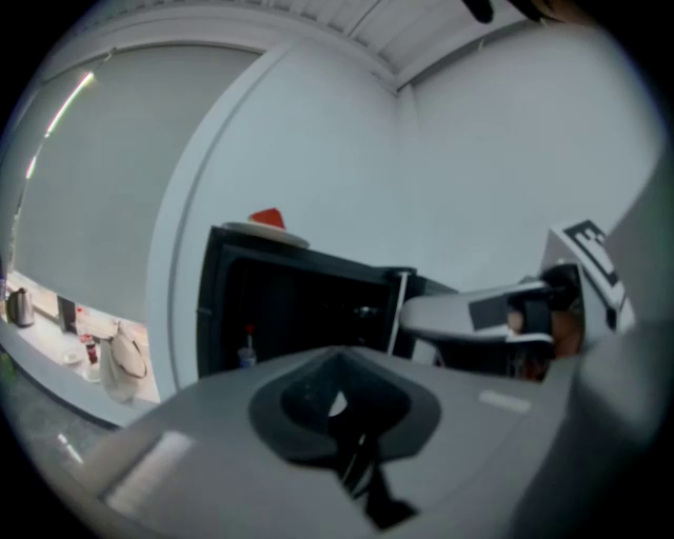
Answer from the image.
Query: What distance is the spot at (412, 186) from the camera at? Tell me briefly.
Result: The z-distance from the camera to the spot at (412, 186) is 31.2 in.
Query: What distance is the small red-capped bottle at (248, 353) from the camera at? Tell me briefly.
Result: The z-distance from the camera to the small red-capped bottle at (248, 353) is 16.3 in.
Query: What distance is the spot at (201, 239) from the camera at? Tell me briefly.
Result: The z-distance from the camera to the spot at (201, 239) is 17.0 in.
